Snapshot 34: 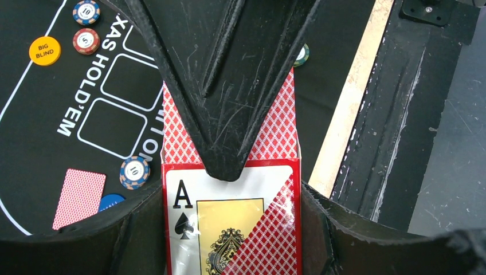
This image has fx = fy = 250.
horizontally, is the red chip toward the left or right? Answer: left
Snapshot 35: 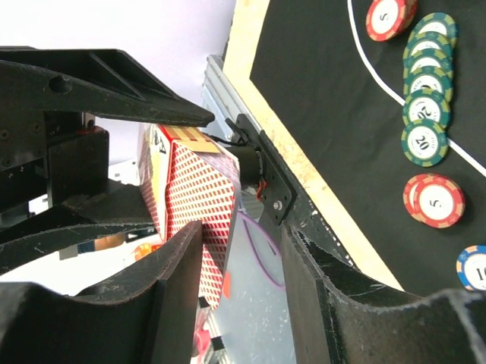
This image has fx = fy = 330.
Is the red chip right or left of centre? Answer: right
